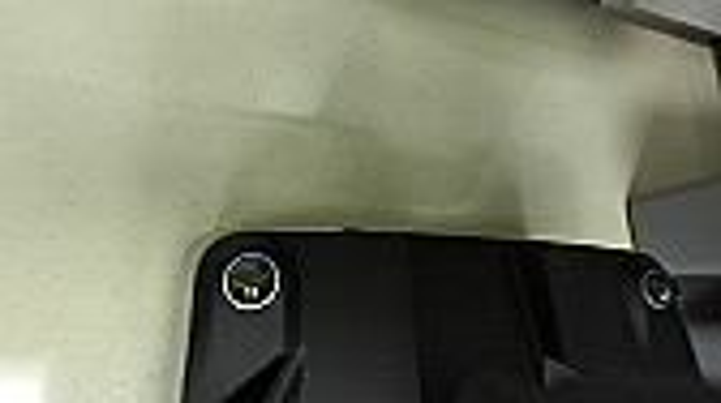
[INFO] camera-to-surface at 499,353 distance: 47.6 cm.
[INFO] the surface at 551,40 camera distance: 104.4 cm.
[INFO] camera-nearest of the surface at 495,216 and the surface at 504,327: The surface at 504,327.
[INFO] Distance (the surface at 551,40, the surface at 156,53): 95.8 cm.
[INFO] the surface at 560,92 observed depth: 101.1 cm.
[INFO] the surface at 332,220 depth: 73.0 cm.
[INFO] distance from camera to the surface at 156,53: 70.8 cm.
